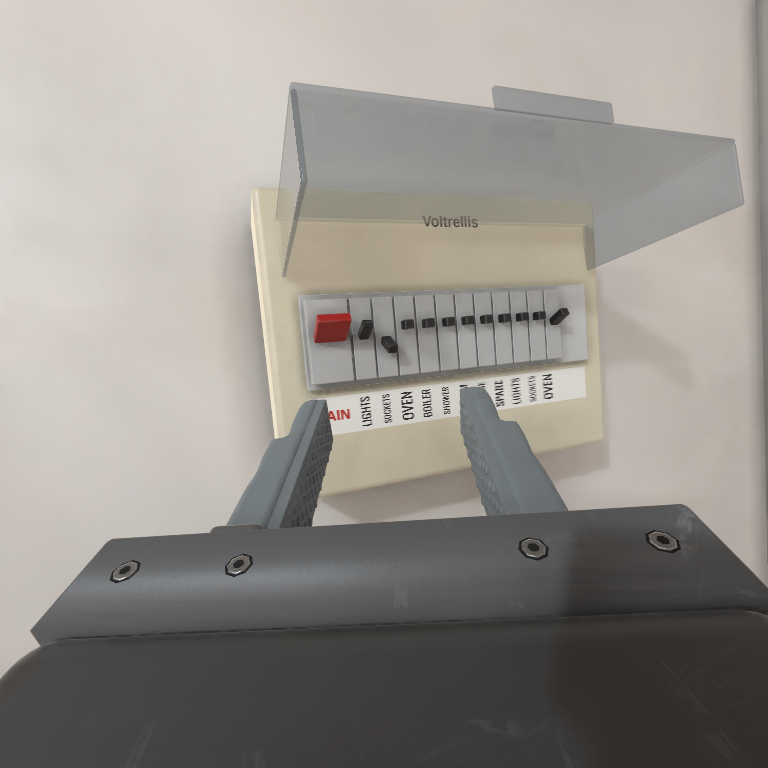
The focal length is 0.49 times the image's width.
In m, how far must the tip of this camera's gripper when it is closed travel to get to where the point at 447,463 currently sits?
0.197

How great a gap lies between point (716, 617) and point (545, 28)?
0.602m

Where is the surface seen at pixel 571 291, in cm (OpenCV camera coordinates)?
(17.6, -8.7, 37.3)

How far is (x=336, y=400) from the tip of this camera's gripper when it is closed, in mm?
154

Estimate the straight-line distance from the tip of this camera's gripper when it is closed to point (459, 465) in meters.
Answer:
0.205

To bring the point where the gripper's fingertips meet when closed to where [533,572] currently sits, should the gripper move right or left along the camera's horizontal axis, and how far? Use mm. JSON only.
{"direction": "right", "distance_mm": 19}

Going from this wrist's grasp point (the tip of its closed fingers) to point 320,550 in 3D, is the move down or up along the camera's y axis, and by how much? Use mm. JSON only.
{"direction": "down", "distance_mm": 17}

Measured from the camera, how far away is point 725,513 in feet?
1.901

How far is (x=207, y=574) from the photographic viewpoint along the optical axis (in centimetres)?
6.8

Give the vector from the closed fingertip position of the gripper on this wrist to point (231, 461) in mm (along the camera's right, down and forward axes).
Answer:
(-142, 57, 196)

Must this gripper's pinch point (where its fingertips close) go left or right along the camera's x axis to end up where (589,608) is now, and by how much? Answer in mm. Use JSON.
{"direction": "right", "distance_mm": 25}

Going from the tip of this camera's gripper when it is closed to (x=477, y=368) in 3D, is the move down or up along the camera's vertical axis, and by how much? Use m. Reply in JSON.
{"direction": "up", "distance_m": 0.026}

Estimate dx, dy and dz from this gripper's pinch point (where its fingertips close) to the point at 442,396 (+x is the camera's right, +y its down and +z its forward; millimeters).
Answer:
(46, -2, 177)

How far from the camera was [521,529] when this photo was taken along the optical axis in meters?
0.070

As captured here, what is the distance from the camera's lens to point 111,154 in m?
0.321

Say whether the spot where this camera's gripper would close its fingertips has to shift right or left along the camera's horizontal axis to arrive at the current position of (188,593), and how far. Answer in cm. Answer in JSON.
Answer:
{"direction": "left", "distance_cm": 3.6}

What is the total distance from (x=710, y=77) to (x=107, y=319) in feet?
2.577

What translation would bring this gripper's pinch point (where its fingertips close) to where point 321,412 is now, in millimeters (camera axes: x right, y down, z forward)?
(-28, -2, -13)

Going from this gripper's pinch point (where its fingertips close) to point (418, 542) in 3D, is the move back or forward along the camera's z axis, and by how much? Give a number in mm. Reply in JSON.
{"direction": "back", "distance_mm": 94}

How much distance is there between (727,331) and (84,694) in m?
0.746
